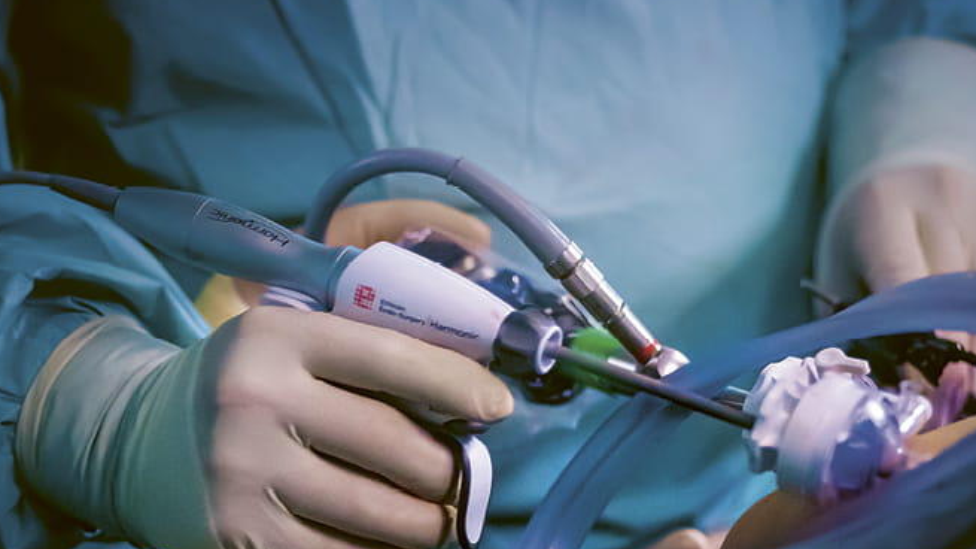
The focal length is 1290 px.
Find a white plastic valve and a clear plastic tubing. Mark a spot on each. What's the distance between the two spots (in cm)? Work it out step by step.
White plastic valve: at (829, 424), depth ≈ 39.3 cm
Clear plastic tubing: at (723, 366), depth ≈ 45.4 cm
Offset across the image ≈ 2.7 cm
Depth offset = 45.4 − 39.3 = 6.1 cm
Straight-line distance = √(offset across the image² + depth offset²) = √(2.7² + 6.1²) = 6.7 cm
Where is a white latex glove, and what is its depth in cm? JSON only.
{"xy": [257, 442], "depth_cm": 46.8}
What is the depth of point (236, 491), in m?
0.47
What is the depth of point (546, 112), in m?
0.62
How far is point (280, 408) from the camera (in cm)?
46.7
